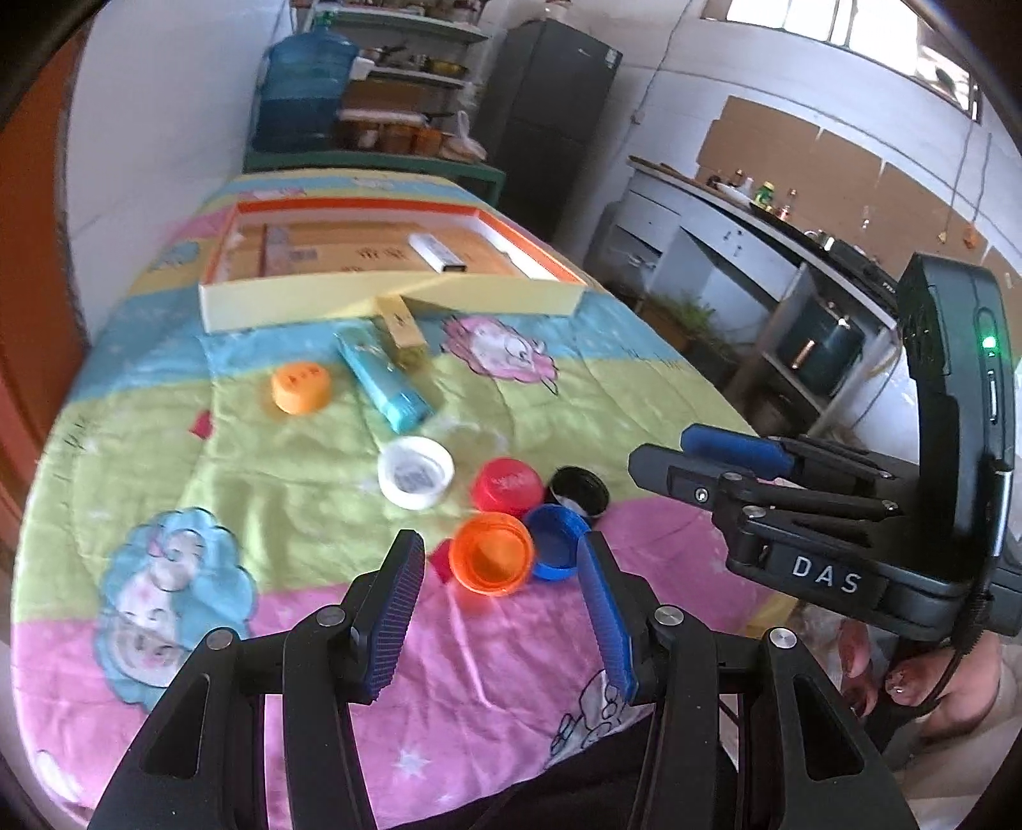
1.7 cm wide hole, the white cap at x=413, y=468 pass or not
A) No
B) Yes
A)
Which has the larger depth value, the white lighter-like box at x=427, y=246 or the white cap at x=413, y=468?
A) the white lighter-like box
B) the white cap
A)
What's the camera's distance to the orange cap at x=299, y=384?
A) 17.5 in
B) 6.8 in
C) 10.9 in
B)
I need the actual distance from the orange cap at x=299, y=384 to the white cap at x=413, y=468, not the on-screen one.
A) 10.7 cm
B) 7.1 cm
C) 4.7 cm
B)
